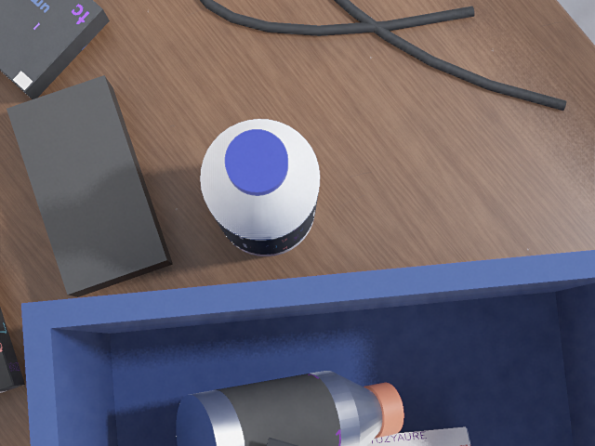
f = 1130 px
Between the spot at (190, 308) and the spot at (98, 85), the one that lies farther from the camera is the spot at (98, 85).
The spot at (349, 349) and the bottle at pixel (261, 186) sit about nineteen centimetres from each other.
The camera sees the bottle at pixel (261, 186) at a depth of fifty-three centimetres.
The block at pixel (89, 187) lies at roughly sixty-seven centimetres from the camera.
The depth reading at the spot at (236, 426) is fifty-eight centimetres.
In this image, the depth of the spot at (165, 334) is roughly sixty-nine centimetres.
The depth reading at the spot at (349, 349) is sixty-nine centimetres.
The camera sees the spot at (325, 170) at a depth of seventy centimetres.
